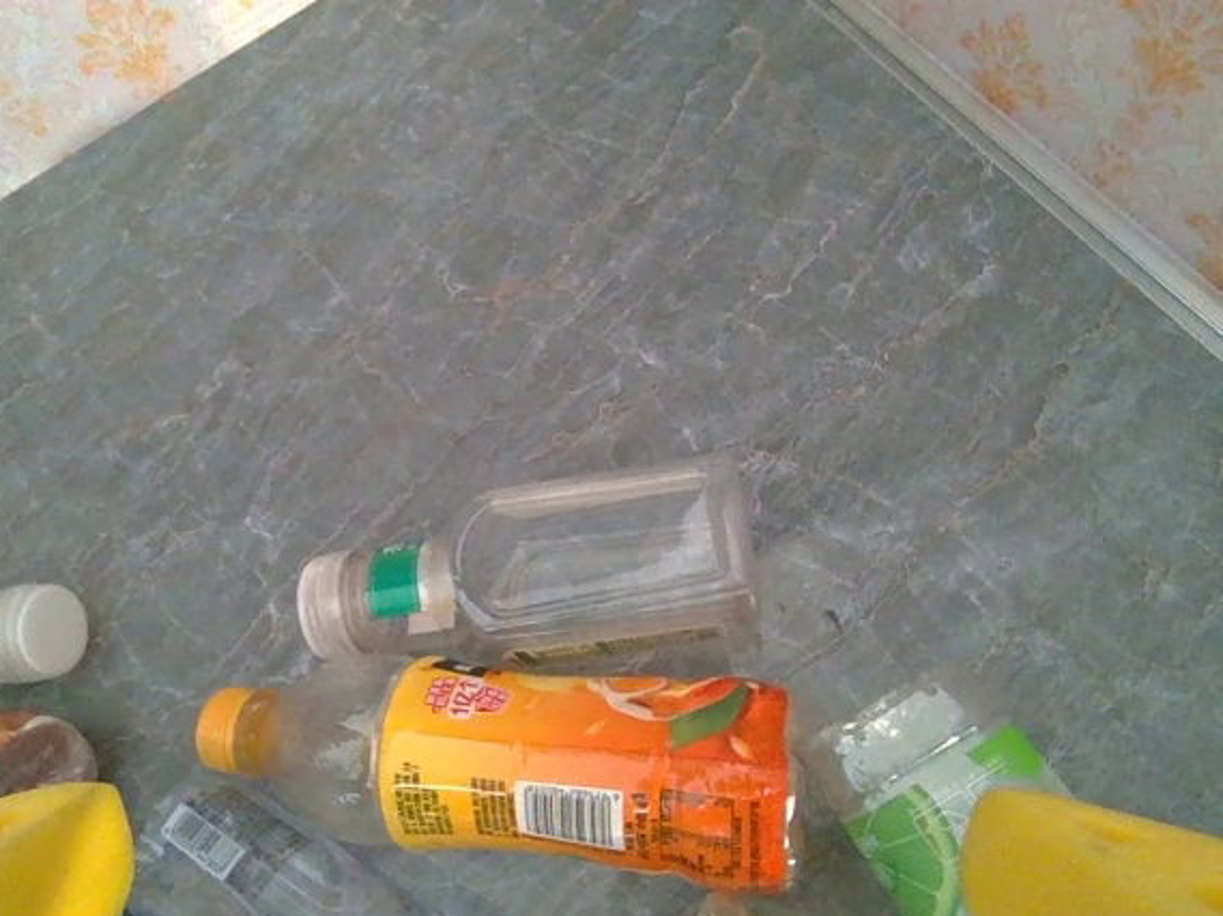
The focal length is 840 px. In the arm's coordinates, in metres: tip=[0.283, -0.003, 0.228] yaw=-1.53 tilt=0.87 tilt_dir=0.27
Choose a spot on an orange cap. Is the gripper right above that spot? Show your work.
Orange cap: at (226, 730)
Spot straight below the gripper: (697, 838)
Gap right in the image ~ -0.161 m
Gap up in the image ~ 0.036 m
Image right, in the arm's axes = (cos(yaw), sin(yaw)) = (cos(-1.53), sin(-1.53)) = (0.041, -0.999)
Image up, in the arm's axes = (-sin(yaw), cos(yaw)) = (0.999, 0.041)
Move = gap right * image right + gap up * image up = -0.161 * (0.041, -0.999) + 0.036 * (0.999, 0.041) = (0.029, 0.162) m
Target = tip + move = (0.283, -0.003) + (0.029, 0.162) = (0.312, 0.159) m
Length of the move = sqrt(0.029**2 + 0.162**2) = 0.165 m
Lined up (within 0.02 m)? 0.165 >= 0.02, so no
